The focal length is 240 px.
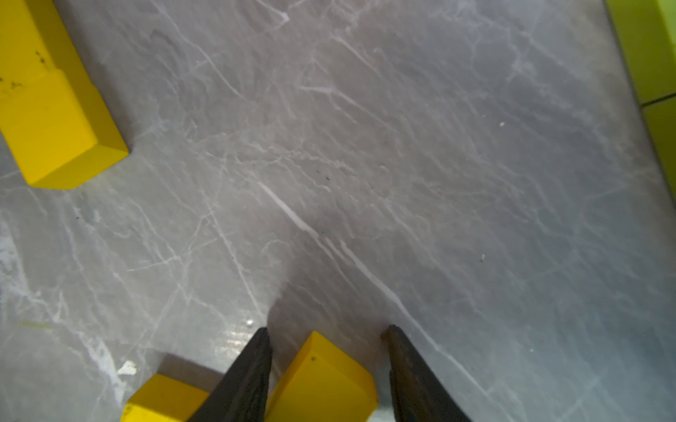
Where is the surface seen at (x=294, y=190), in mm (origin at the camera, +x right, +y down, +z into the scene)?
(-15, -6, 101)

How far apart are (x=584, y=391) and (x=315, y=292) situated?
0.119 m

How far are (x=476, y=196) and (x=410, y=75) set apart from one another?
5.6 cm

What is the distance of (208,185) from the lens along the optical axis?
10.1cm

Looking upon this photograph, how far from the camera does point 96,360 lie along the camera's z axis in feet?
0.328

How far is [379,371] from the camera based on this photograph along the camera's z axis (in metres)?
0.099

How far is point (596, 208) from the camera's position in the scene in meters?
0.100

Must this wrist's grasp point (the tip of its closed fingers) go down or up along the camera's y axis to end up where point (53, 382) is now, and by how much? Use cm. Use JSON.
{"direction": "down", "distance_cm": 1.9}

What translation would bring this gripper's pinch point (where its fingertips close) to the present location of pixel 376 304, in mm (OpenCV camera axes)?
(19, -12, 5)

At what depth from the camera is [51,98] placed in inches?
3.42

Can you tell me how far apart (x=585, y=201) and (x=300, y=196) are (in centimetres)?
12.1

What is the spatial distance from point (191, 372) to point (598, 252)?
0.178 metres

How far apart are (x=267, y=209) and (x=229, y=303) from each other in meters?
0.040

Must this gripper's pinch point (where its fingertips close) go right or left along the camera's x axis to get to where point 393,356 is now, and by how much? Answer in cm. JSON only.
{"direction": "right", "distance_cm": 2.2}

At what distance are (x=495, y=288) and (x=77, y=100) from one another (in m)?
0.177

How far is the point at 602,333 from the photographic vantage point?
0.325ft

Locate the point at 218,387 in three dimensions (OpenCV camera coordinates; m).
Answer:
(-0.031, 0.047, 0.066)

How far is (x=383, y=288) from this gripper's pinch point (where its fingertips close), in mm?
29

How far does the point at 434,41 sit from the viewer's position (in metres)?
0.102

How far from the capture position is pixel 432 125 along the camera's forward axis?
101 mm

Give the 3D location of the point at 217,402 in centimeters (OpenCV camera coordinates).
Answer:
(-2.9, 4.7, 6.1)

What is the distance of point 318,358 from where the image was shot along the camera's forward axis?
85 millimetres
